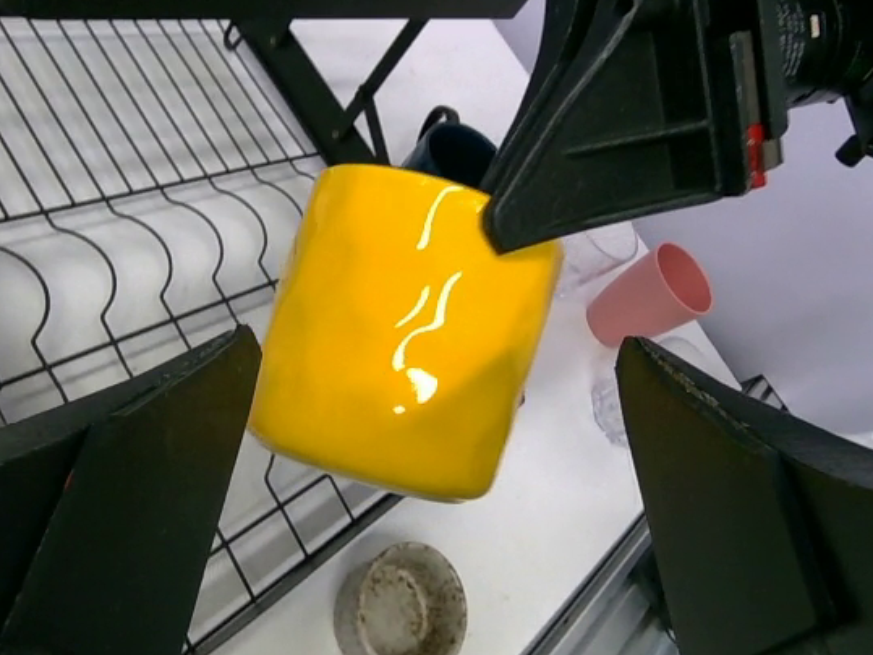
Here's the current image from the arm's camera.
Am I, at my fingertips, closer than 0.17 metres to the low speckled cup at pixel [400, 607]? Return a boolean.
False

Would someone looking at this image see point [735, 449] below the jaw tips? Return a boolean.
True

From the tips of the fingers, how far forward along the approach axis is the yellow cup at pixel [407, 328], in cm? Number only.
1.7

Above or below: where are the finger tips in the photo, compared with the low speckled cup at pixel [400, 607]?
Above

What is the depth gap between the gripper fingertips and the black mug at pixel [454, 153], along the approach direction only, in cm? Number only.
35.6

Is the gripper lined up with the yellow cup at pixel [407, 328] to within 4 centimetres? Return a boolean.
True

